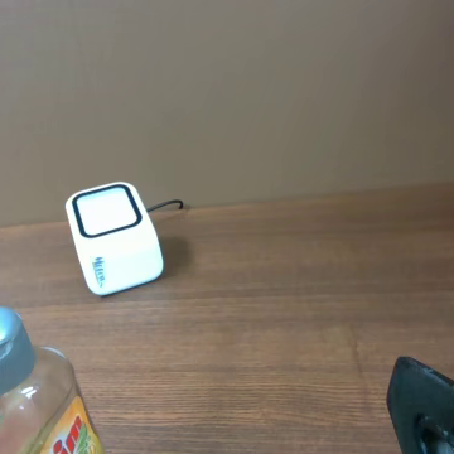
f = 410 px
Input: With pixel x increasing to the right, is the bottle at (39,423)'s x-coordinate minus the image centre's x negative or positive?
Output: negative
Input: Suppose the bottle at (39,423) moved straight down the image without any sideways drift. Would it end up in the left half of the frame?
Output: yes
